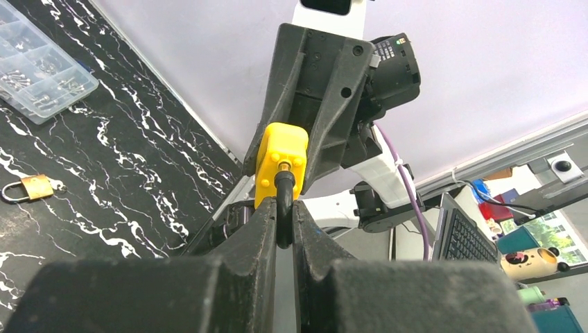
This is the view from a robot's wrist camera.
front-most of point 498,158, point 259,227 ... Point 259,227
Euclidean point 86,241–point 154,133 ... 28.2 cm
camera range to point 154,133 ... 68.1 cm
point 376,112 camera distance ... 34.2 cm
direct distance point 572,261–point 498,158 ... 255.0 cm
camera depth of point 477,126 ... 66.4 cm
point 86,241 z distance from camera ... 48.3 cm
